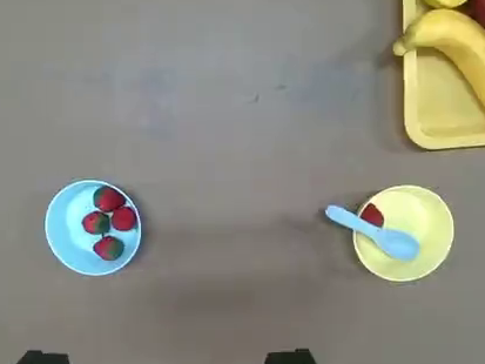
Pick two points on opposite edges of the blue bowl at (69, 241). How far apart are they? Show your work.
Real size ≈ 12.0 cm
Opposite edges: (92, 180), (92, 275)
Size in the image = 275 - 180 = 95 px
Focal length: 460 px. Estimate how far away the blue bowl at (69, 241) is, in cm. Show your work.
Depth = focal length · real size / size in the image = 460 · 12.0 / 95 = 58.1 cm
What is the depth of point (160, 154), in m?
0.587
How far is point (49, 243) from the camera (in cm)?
56.6
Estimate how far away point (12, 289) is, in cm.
62.5
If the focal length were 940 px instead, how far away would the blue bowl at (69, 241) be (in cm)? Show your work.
Depth = focal length · real size / size in the image = 940 · 12.0 / 95 = 118.7 cm
